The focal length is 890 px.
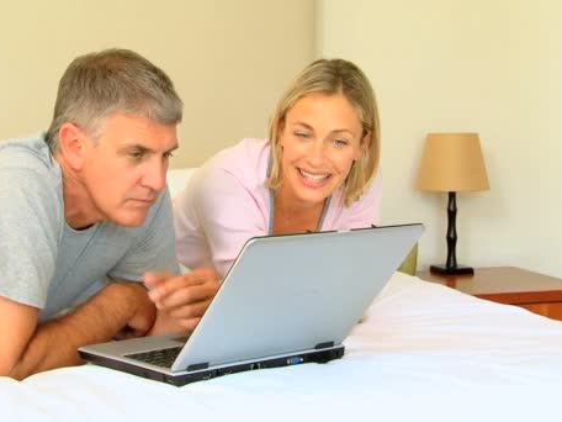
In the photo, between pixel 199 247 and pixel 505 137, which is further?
pixel 505 137

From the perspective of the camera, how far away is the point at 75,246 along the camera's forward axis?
146 cm

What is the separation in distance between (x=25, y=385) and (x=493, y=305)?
98 centimetres

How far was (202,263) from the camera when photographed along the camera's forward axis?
1.99m

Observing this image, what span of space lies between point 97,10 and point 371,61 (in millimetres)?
1004

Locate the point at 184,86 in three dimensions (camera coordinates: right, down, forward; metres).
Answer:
(-0.30, -0.39, 2.79)

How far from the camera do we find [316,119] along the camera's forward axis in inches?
71.9

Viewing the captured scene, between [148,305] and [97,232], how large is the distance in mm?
190

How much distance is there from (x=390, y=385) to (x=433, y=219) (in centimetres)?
215

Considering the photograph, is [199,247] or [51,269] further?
[199,247]

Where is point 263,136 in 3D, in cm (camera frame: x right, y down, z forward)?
(-6, -25, 292)

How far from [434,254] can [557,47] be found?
0.92m

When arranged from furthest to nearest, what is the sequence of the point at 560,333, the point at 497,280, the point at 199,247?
the point at 497,280, the point at 199,247, the point at 560,333

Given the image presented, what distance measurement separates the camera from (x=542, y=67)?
11.1ft

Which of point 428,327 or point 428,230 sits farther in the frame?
point 428,230

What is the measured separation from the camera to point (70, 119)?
1375 mm

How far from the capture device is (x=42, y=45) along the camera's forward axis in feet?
8.46

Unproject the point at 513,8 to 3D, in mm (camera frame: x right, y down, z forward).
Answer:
(860, -750, 3299)

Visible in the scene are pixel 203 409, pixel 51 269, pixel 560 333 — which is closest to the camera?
pixel 203 409

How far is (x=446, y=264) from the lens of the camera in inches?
125

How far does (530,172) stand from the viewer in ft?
11.2

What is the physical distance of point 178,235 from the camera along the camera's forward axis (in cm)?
198

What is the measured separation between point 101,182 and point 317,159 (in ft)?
1.86
